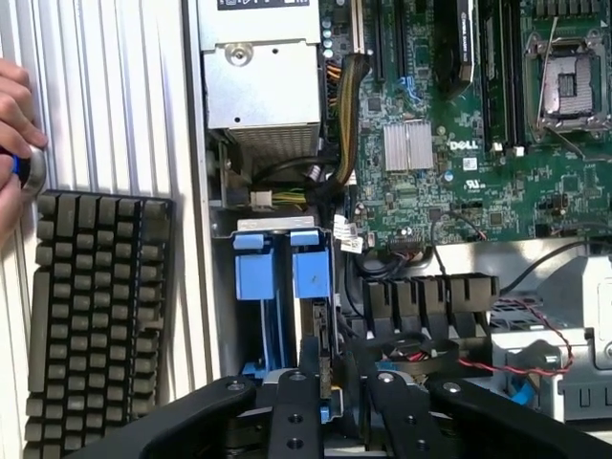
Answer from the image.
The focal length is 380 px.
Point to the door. no door visible
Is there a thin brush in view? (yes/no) no
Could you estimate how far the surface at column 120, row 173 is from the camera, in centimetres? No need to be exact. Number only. 38
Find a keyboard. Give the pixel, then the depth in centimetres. column 95, row 325, 35 centimeters
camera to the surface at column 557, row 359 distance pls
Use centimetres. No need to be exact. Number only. 22
